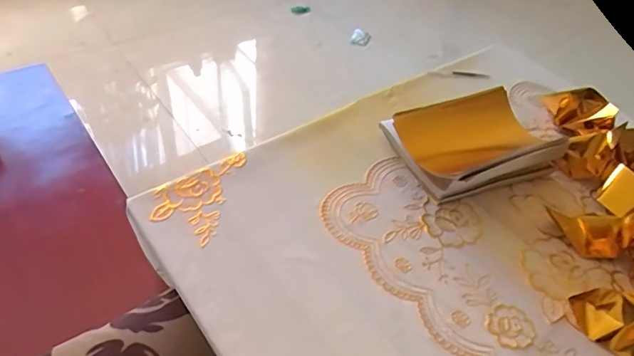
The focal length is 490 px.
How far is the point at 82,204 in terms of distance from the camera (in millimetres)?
824

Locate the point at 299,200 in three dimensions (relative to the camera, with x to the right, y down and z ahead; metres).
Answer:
(-0.020, 0.026, 0.566)

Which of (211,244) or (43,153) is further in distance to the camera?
(43,153)

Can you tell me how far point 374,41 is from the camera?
1688mm

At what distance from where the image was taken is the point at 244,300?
478 mm

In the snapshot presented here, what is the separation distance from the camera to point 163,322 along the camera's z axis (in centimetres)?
58.0

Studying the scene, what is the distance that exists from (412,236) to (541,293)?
0.472 feet

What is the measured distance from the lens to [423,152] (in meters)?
0.544

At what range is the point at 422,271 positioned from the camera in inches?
20.24

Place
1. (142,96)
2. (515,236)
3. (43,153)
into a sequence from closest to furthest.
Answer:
(515,236) → (43,153) → (142,96)

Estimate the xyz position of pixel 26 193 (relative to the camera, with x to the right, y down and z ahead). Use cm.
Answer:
(-49.9, 2.6, 83.8)

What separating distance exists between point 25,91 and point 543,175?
906mm

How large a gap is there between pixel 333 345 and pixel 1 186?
0.689 meters

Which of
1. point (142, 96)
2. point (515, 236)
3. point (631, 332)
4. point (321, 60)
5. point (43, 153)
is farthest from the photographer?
point (142, 96)

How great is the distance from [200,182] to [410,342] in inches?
11.42

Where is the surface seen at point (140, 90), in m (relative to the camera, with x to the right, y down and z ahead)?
(-0.976, -0.483, 2.704)

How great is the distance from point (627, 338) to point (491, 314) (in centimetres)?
12.4

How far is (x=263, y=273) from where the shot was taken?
50.0 centimetres

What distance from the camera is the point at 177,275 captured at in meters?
0.487

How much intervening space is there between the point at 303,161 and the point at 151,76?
7.395 ft

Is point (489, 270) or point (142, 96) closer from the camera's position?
point (489, 270)

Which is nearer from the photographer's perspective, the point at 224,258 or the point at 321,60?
the point at 224,258

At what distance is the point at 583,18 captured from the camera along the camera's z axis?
6.549ft
